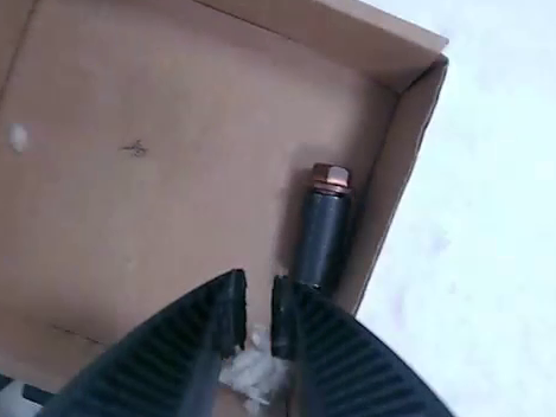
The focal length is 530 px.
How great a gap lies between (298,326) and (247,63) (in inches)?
5.15

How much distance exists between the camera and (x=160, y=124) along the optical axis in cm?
21.4

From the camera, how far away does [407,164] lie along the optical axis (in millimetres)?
180

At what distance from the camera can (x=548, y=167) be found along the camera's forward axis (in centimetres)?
21.9

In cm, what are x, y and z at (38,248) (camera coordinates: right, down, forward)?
(-9.5, 1.6, 21.3)

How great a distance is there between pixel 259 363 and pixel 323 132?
9.6 cm

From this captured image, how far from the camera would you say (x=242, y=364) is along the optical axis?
0.21 metres

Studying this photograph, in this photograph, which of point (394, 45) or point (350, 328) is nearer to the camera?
point (350, 328)

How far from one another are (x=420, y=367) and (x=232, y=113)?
0.13 m

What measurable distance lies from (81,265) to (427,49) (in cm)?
15.2

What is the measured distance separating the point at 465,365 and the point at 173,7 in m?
0.19

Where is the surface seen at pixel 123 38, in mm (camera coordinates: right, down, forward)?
(-61, -68, 213)

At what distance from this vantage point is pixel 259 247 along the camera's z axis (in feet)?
0.71

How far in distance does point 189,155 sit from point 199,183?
0.01 m

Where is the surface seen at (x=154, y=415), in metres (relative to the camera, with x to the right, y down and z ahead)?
(-0.020, 0.033, 0.087)

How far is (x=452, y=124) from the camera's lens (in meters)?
0.22

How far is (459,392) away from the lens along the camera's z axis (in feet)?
0.72

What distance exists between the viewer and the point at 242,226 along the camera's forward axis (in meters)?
0.21

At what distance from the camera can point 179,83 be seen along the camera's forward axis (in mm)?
214

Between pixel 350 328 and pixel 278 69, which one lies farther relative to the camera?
pixel 278 69
